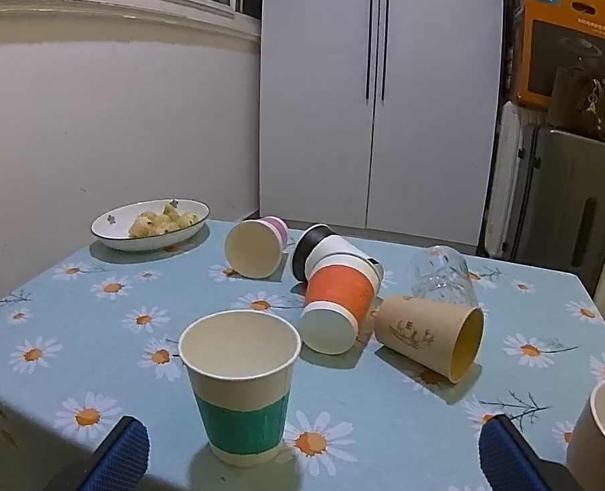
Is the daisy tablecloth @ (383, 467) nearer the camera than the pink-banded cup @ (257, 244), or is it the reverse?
The daisy tablecloth
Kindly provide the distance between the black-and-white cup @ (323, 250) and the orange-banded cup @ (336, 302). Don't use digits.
Four inches
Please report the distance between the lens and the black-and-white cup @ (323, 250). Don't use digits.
Eighteen inches
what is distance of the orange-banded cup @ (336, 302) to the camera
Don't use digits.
Fourteen inches
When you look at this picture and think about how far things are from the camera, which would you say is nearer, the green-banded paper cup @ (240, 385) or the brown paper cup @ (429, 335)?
The green-banded paper cup
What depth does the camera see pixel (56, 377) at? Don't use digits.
Thirteen inches
